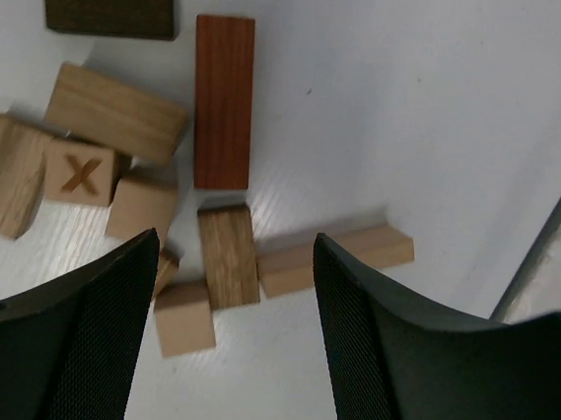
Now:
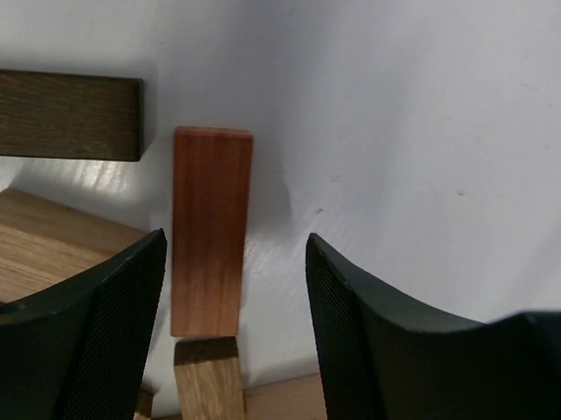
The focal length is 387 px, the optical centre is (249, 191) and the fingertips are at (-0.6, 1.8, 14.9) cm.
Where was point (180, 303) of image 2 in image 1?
[201, 164]
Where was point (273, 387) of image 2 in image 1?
[279, 250]
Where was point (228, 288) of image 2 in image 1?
[239, 151]
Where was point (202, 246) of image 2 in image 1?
[219, 113]
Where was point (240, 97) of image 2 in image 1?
out of view
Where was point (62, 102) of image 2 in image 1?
out of view
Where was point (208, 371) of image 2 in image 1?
[226, 222]
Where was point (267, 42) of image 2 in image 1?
out of view
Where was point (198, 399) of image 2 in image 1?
[218, 250]
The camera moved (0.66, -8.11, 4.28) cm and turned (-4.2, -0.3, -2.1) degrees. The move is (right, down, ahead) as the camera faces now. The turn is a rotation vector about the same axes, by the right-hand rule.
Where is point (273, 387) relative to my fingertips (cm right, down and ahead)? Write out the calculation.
Same point in image 1: (279, 250)
Lens distortion: small
With the camera's turn undone = (279, 250) rotated by (4.2, 0.3, 2.1) degrees = (279, 222)
Disparity in y = 222 - 387 = -165 px
Pixels from centre = 222 - 191 = 31 px
Depth = (focal length * move down - pixels from centre * move ahead) / disparity = (387 * (-8.11) - 31 * 4.28) / (-165) = (-3138.57 - 132.68) / (-165) = -3271.25 / (-165) = 19.8 cm
Right of the camera = (x - centre x) * depth / focal length = (273 - 249) * 19.8 / 387 = 1.2 cm
Down from the camera = (y - centre y) * depth / focal length = (387 - 191) * 19.8 / 387 = 10.0 cm
Offset = (right, down, depth) - fingertips = (1.2, 10.0, 19.8) - (-0.6, 1.8, 14.9) = (1.8, 8.2, 4.9) cm
Would closing now pinch that exact spot? no
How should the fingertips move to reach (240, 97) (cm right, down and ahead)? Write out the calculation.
Same point in image 1: out of view, so can't triangulate
Estimated depth ~ 15.3 cm
Right of the camera = (x - centre x) * depth / focal length = (240 - 249) * 15.3 / 387 = -0.4 cm
Down from the camera = (y - centre y) * depth / focal length = (97 - 191) * 15.3 / 387 = -3.7 cm
Offset = (right, down, depth) - fingertips = (-0.4, -3.7, 15.3) - (-0.6, 1.8, 14.9) = (0.2, -5.5, 0.4) cm
Would closing now pinch that exact spot? no
